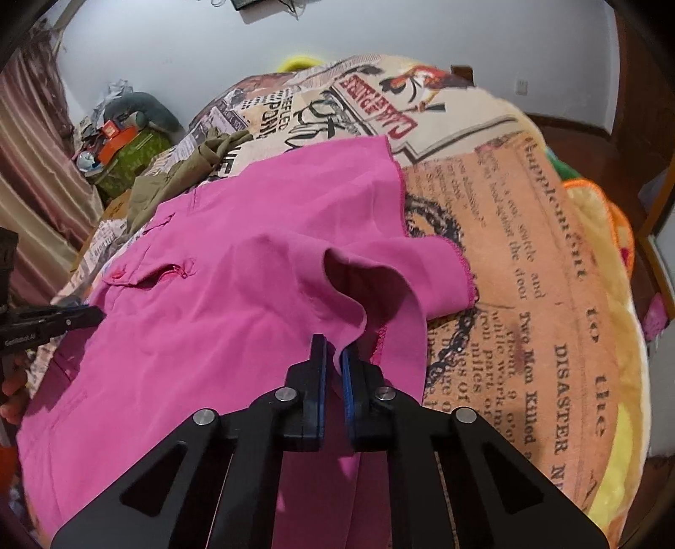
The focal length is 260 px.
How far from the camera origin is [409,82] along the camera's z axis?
293 mm

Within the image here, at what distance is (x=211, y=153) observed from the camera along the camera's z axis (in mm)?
299

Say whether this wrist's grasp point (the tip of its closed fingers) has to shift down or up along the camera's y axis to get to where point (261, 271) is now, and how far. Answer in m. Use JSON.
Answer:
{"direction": "up", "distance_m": 0.042}

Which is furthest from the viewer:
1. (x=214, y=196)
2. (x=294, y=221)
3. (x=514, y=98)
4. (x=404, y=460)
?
(x=514, y=98)

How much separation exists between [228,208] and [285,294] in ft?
0.53

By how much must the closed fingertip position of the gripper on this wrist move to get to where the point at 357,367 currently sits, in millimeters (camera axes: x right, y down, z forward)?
(9, -5, -36)

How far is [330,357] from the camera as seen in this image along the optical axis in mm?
109

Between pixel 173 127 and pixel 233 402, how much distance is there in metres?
1.87

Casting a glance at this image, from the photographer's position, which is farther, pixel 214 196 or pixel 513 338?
pixel 214 196

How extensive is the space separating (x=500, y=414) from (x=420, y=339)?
0.06 metres

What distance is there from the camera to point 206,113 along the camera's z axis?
1.811 feet

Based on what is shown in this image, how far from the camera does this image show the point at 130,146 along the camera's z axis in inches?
41.72

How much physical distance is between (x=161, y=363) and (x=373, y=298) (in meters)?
0.14

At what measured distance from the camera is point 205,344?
0.450 feet

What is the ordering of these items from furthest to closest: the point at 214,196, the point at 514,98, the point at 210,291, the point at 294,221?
the point at 514,98
the point at 214,196
the point at 294,221
the point at 210,291

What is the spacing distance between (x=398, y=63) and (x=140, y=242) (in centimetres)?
49.6

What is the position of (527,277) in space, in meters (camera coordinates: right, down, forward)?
(0.130, -0.002, 0.135)

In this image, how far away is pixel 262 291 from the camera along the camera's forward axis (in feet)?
0.45

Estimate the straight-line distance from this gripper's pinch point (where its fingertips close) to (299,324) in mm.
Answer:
22

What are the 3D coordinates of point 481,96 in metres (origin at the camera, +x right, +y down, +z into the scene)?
(0.192, -0.233, 0.225)

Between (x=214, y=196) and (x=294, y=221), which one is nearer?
(x=294, y=221)

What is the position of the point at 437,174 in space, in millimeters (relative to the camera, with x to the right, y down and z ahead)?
(100, -99, 212)

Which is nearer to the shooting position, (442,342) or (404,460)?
(404,460)

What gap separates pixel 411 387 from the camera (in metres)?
0.11

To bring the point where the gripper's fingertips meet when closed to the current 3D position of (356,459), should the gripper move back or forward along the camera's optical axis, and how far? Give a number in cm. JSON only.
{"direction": "back", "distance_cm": 3.4}

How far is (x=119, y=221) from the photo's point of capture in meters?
0.41

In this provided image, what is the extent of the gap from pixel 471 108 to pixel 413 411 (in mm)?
322
